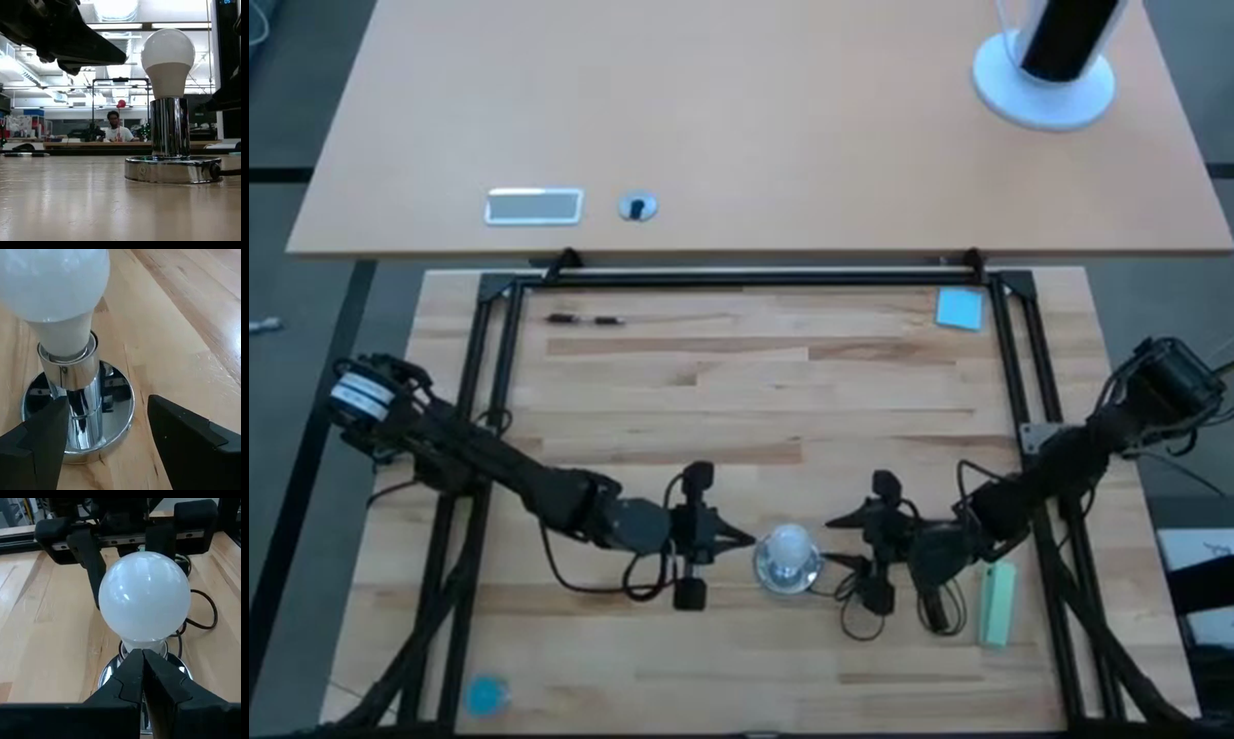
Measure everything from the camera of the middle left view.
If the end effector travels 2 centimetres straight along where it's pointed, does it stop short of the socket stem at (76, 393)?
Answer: yes
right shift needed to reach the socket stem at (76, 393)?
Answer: no
